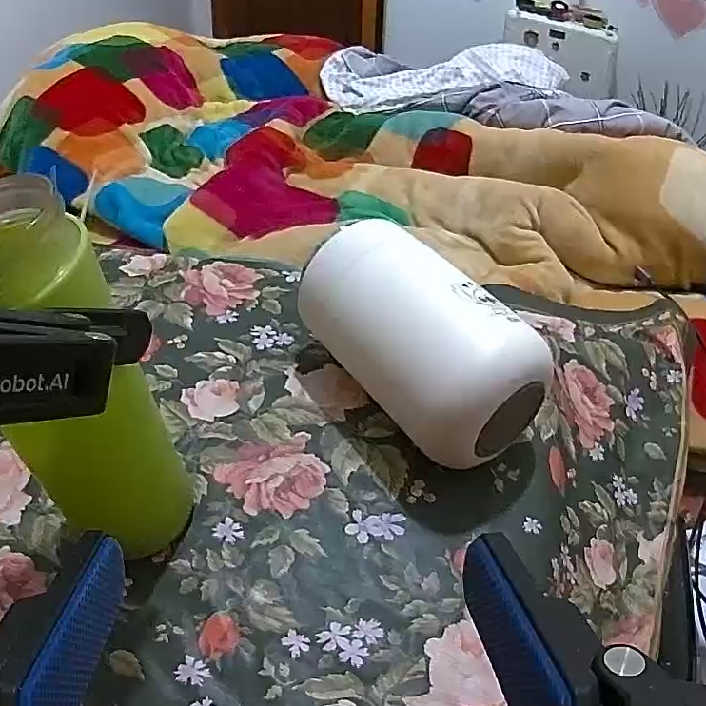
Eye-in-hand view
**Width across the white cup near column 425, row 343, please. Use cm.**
8 cm

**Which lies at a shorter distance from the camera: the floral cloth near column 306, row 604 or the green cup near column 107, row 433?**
the green cup

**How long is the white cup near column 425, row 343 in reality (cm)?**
15 cm

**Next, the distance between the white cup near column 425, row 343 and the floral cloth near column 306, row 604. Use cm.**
13 cm

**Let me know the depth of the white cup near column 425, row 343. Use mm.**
269 mm

